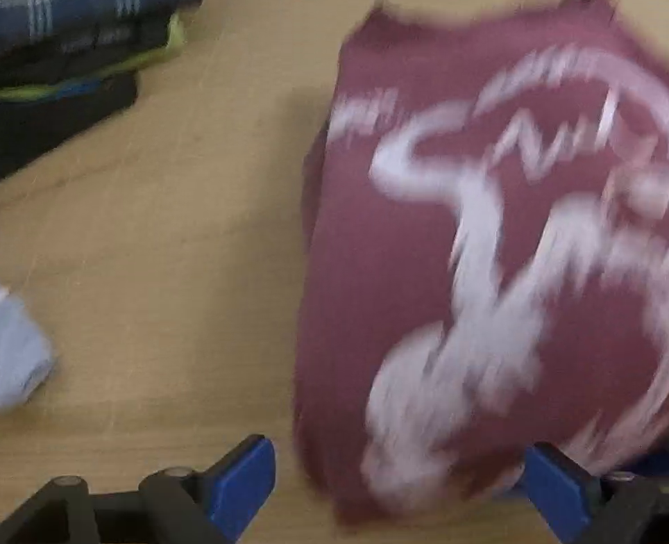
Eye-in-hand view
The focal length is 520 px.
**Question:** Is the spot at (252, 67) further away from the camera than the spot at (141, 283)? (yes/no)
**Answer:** yes

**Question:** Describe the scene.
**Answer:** A maroon garment with a large white print lies on a light wooden surface, with the blue-tipped jaws of a gripper at the bottom edge. At the upper left is a stack of dark folded fabric, including a plaid piece, and a light blue-grey item sits at the left edge. The picture is blurry.

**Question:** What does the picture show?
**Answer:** A blurry view of a maroon printed garment on a wooden surface, with a gripper's blue-tipped jaws below it and other fabric items to the left.

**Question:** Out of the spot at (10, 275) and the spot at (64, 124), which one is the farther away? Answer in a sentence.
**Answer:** Comparing the spot at (64, 124) and the spot at (10, 275), the more distant object is the spot at (64, 124).

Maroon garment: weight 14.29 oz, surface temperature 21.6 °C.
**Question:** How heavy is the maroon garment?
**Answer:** 14.29 oz

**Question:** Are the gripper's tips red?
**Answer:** No, they're blue.

